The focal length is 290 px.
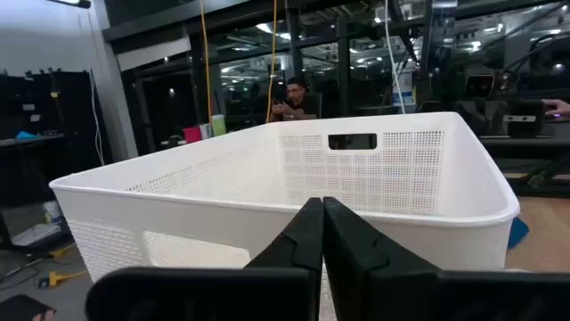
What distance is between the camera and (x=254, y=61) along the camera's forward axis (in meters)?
3.690

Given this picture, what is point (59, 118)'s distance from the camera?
2.711 m

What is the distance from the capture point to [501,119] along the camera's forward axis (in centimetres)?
50.1

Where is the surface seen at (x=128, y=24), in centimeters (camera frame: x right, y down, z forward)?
(-208.6, -182.4, 375.0)

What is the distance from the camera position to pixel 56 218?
2591 mm

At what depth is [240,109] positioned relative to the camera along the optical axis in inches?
150.91

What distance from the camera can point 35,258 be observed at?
7.594 ft

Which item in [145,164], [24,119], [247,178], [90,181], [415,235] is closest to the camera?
[415,235]

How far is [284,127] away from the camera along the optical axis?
0.513 m

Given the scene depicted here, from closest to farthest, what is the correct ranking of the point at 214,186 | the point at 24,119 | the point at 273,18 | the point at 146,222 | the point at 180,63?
1. the point at 146,222
2. the point at 214,186
3. the point at 24,119
4. the point at 273,18
5. the point at 180,63

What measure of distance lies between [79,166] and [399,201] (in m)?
3.486

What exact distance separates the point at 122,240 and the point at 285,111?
290.1 cm

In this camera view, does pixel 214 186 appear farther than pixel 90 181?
Yes

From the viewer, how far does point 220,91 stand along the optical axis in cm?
389.1

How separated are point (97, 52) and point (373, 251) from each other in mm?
4539

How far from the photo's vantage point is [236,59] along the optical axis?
12.340 feet

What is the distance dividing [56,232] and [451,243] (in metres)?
3.109

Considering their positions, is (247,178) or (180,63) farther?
(180,63)

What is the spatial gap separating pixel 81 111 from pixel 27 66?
1.914 feet

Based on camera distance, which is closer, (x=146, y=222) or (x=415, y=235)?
(x=415, y=235)

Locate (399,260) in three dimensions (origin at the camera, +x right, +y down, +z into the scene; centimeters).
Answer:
(2.4, 2.1, 6.1)

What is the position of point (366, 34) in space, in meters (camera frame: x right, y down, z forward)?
(0.330, -0.539, 1.197)

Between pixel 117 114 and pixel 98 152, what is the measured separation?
77.9cm
